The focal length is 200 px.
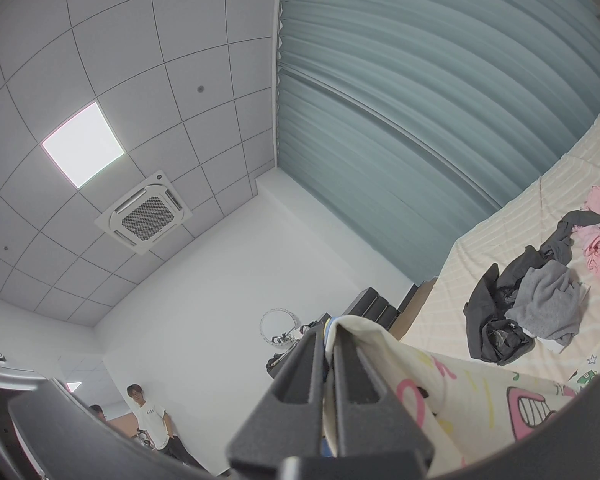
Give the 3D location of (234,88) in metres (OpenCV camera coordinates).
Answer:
(-0.732, -1.575, 1.717)

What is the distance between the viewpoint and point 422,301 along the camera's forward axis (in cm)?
203.1

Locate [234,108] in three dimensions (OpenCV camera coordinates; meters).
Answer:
(-0.769, -1.455, 1.922)

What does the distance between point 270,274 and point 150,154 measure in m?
2.106

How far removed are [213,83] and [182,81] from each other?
32.1 centimetres

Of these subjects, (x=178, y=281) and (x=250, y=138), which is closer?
(x=250, y=138)

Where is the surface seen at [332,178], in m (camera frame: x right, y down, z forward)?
(0.404, -0.769, 2.403)

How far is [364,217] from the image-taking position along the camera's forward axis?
240.4 centimetres

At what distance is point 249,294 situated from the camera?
108.22 inches

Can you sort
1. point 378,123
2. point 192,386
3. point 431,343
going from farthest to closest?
1. point 192,386
2. point 378,123
3. point 431,343

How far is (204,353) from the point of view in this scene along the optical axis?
239.5 cm

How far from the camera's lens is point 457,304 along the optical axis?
72.6cm

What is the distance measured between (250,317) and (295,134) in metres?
2.491

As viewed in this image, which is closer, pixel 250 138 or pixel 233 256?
pixel 250 138

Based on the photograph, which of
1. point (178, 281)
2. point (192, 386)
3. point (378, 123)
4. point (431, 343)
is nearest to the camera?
point (431, 343)

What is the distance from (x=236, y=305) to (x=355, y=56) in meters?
3.103

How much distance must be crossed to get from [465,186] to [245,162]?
105.37 inches

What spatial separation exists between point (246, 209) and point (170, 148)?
168.9 centimetres

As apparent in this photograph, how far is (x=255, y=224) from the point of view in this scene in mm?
3206

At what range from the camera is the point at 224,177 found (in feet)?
8.605

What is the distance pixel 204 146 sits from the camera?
203.0 cm

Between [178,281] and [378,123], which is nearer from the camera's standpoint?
[378,123]

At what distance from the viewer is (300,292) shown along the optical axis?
2.775 metres
